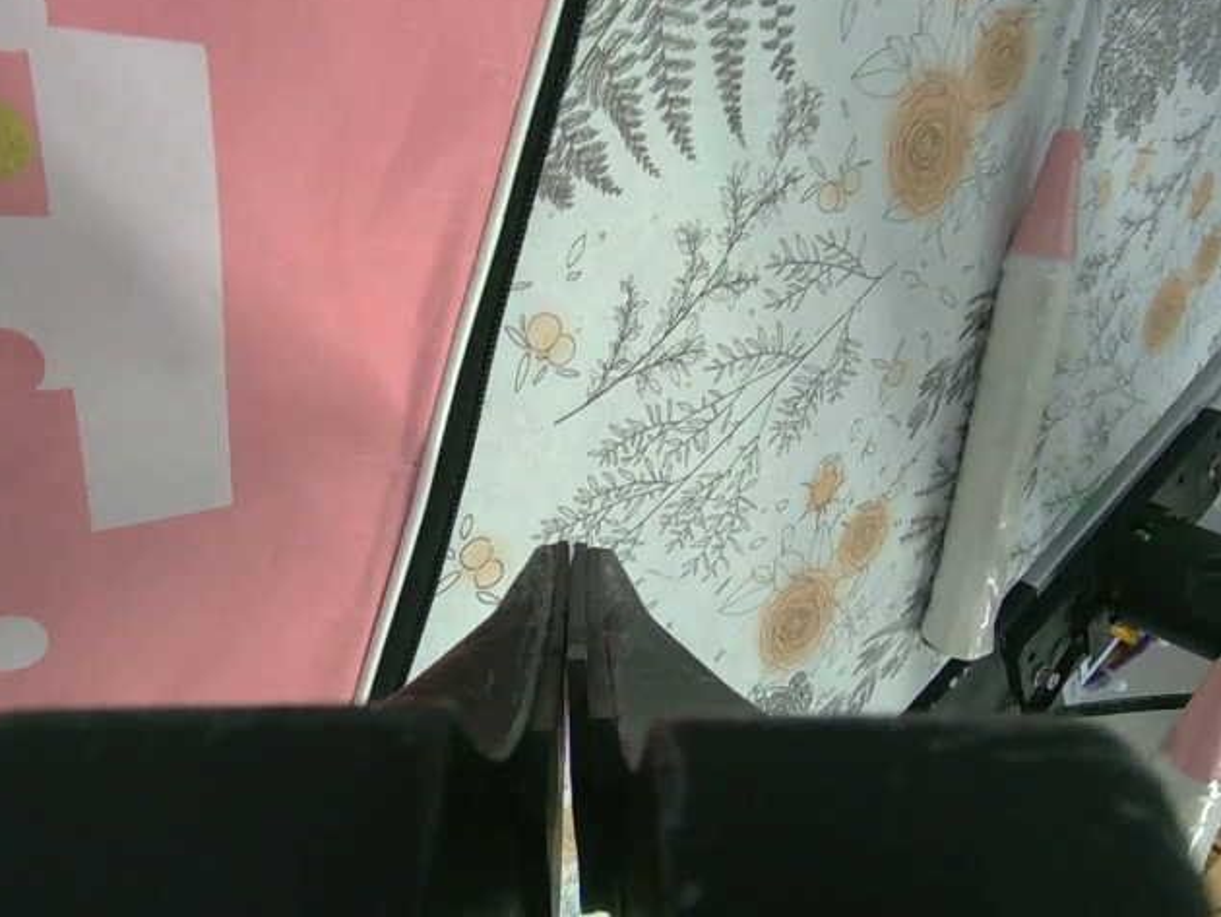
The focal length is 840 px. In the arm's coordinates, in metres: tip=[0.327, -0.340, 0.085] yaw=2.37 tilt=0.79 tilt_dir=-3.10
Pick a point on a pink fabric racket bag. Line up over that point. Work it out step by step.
Pink fabric racket bag: pixel (138, 198)
Spot straight below the gripper: (450, 480)
Gap right in the image ≈ -0.056 m
Gap up in the image ≈ 0.062 m
Image right, in the arm's axes = (cos(yaw), sin(yaw)) = (cos(2.37), sin(2.37)) = (-0.717, 0.697)
Image up, in the arm's axes = (-sin(yaw), cos(yaw)) = (-0.697, -0.717)
Move = gap right × image right + gap up × image up = -0.056 × (-0.717, 0.697) + 0.062 × (-0.697, -0.717) = (-0.003, -0.083) m
New position = tip + move = (0.327, -0.340) + (-0.003, -0.083) = (0.324, -0.423) m
Length of the move = √((-0.003)² + (-0.083)²) = 0.083 m
Lined up before the move (within 0.02 m)? 0.083 ≥ 0.02, so no
